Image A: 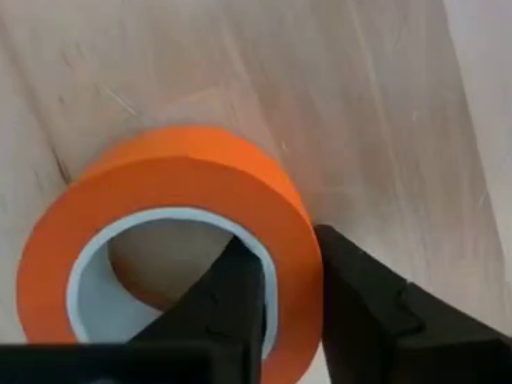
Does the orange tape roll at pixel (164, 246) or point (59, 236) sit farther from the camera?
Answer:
The orange tape roll at pixel (164, 246)
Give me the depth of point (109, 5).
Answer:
3.7 inches
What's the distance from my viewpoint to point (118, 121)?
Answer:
4.0 inches
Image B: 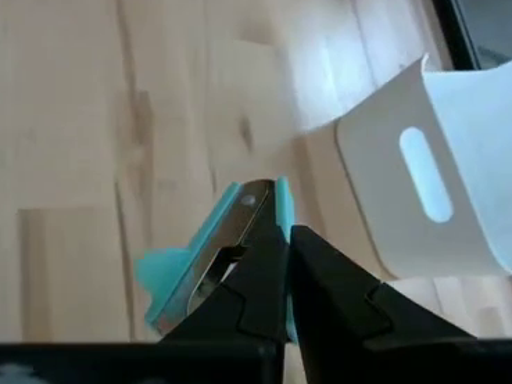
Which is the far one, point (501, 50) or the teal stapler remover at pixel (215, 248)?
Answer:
Point (501, 50)
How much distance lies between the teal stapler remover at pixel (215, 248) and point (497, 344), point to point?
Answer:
3.6 inches
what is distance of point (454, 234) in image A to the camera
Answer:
4.2 inches
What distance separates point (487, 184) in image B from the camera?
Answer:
16.4 inches
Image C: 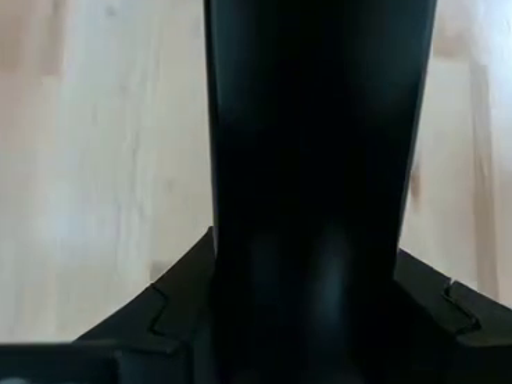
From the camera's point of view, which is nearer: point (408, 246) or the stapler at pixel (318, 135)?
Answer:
The stapler at pixel (318, 135)
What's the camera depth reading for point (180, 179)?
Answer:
8.0 inches
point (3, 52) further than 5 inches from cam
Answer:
Yep
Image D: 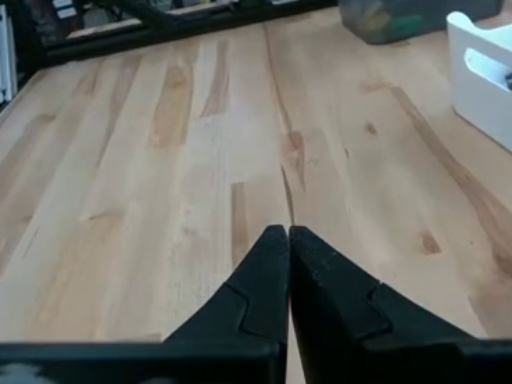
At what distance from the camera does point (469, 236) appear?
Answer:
11.2 inches
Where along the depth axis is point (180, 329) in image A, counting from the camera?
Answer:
2.4 inches
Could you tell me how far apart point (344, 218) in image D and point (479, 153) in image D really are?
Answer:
4.8 inches
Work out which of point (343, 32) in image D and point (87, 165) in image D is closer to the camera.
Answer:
Point (87, 165) in image D
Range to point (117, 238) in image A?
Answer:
4.3 inches
